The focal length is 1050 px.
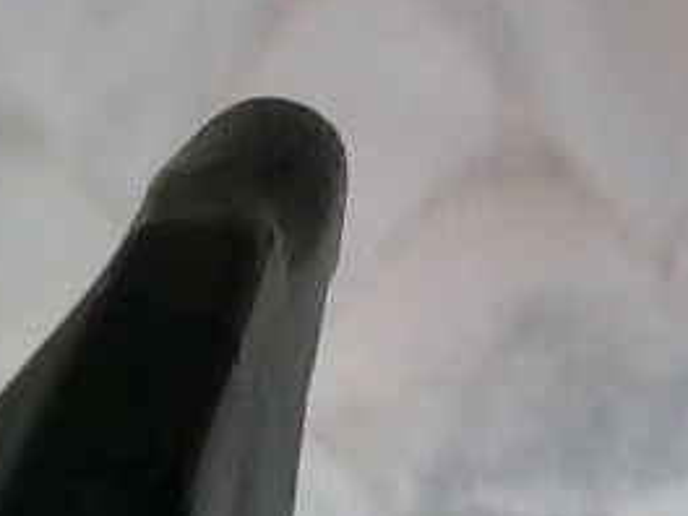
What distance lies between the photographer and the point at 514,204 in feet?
1.987

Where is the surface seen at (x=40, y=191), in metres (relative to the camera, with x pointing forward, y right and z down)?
(0.694, -0.189, -0.044)

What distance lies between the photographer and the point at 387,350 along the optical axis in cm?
64.9

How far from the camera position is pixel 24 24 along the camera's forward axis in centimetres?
67.1

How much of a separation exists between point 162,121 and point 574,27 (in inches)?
10.18

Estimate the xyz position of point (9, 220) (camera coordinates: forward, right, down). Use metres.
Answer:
(0.705, -0.210, -0.026)

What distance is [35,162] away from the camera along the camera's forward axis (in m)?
0.690

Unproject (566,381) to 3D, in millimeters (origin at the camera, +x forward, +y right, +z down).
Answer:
(620, 132, 74)

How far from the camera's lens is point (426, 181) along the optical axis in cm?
61.8

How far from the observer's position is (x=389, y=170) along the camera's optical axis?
0.623 m

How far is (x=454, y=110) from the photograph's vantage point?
23.74 inches

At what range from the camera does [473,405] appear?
64.1 centimetres

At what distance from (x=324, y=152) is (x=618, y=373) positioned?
53.8 cm

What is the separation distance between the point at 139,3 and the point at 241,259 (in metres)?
0.601

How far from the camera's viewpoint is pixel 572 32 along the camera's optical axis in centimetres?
57.2

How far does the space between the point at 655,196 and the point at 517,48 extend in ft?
0.382
